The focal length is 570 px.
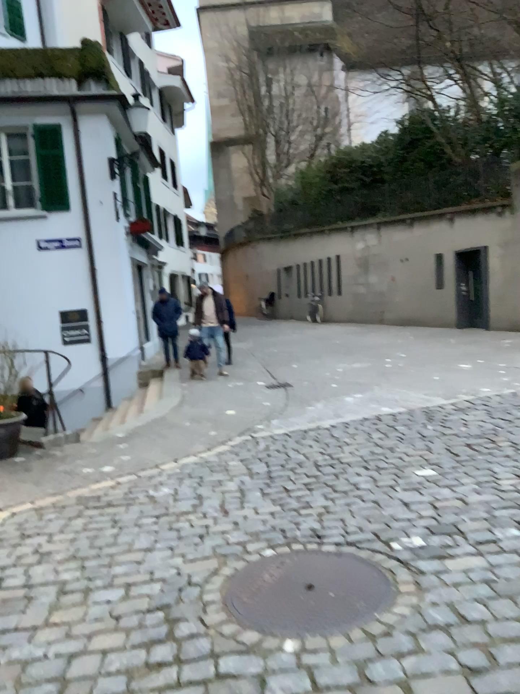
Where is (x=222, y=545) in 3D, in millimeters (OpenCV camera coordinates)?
(-192, 1076, 3002)

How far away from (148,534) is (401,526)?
1.41 meters

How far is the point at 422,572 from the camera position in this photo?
254 cm

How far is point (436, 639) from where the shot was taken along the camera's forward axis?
2025mm

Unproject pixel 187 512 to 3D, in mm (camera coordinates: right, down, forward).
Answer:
(-449, 1079, 3576)

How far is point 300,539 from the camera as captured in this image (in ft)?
9.84

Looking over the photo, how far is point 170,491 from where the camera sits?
408 cm

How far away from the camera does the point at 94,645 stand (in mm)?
2205

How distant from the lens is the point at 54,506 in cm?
393

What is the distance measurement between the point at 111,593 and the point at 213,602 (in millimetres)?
520

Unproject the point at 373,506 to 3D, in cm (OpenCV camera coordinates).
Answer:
(69, 100, 342)

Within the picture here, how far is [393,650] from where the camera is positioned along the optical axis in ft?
6.49

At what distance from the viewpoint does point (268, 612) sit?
7.54ft

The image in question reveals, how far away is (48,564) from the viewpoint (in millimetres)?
3021
